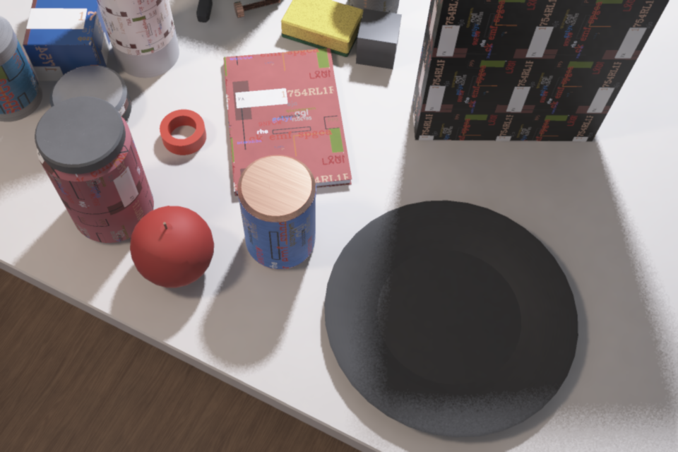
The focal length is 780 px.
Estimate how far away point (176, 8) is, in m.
0.980
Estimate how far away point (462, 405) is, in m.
0.737
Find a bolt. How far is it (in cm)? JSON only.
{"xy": [251, 6], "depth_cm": 97.1}
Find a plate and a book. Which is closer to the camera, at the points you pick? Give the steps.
Plate: pixel (451, 318), depth ≈ 78.6 cm
Book: pixel (287, 113), depth ≈ 89.4 cm
Compare the depths: 78.6 < 89.4
Answer: plate
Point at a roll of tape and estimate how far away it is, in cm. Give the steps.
Pixel: (180, 121)
Edge pixels: (177, 109), (188, 154)
Apparent size = sqrt((188 - 177)^2 + (154 - 109)^2) = 46 px
True size ≈ 5.5 cm
Distance from the camera = focal length * true size / apparent size = 780 * 5.5 / 46 = 93.3 cm
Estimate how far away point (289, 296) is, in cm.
79.7
